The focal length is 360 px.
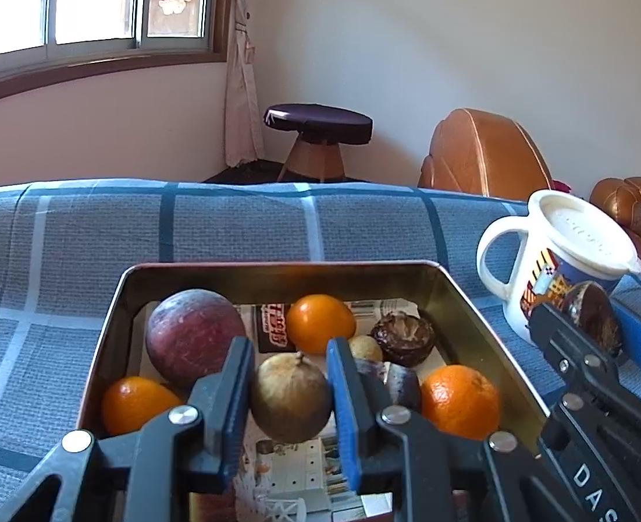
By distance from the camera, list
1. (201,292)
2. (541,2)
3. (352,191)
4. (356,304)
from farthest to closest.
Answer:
(541,2) → (352,191) → (356,304) → (201,292)

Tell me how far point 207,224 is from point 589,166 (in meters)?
2.662

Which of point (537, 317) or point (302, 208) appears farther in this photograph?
point (302, 208)

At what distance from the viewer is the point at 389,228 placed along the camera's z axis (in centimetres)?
27.3

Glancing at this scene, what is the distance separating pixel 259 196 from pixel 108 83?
54.93 inches

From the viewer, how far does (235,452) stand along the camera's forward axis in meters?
0.075

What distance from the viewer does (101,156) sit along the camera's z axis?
125.5cm

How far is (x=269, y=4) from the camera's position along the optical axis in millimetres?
1922

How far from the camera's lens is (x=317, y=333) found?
0.647ft

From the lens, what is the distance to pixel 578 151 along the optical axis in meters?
1.886

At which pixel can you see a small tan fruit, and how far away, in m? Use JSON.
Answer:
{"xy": [292, 397], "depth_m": 0.097}

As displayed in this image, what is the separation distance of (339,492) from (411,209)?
0.711ft

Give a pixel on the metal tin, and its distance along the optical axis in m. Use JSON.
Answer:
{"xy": [483, 330], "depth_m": 0.186}

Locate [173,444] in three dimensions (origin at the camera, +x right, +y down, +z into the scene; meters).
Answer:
(-0.031, 0.039, 0.064)

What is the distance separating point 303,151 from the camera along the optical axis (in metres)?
1.890

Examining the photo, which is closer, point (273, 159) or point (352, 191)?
point (352, 191)

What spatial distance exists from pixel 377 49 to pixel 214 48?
1.012 m

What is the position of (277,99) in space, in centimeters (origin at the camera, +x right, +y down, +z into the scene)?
(-28.3, -110.7, 226.4)

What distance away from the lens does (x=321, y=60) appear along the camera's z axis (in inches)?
81.80
